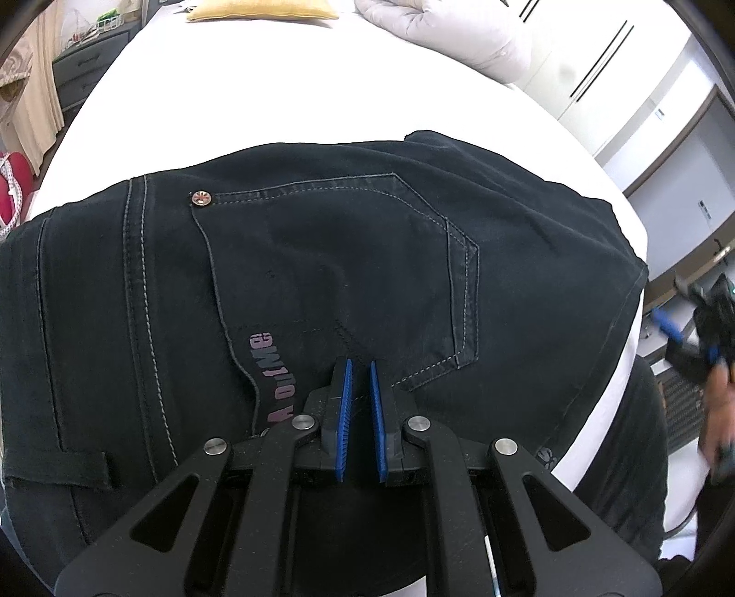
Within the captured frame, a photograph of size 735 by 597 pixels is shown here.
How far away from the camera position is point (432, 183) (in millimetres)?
178

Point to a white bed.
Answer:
(275, 92)

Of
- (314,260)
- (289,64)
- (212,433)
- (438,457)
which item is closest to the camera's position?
(438,457)

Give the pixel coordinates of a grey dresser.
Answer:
(78,73)

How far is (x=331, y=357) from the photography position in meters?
0.126

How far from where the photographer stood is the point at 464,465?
6.1 centimetres

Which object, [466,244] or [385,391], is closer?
[385,391]

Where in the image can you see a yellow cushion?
[262,9]

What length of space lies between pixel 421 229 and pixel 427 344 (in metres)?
0.068

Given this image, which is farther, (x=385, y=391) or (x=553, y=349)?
(x=553, y=349)

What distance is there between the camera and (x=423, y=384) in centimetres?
13.3

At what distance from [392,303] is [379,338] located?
0.019 metres

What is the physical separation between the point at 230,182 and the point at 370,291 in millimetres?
98

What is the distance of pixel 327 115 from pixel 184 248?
21.3 cm

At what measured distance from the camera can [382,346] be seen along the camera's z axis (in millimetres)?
135

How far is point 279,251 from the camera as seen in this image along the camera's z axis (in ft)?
0.429

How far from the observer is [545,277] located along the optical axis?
0.577 ft

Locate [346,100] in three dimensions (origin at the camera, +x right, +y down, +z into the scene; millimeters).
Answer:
(-18, -232, 272)

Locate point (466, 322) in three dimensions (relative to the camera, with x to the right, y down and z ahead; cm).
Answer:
(5.7, 1.2, 14.9)

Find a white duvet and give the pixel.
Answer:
(450, 31)

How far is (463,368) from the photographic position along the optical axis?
140 millimetres
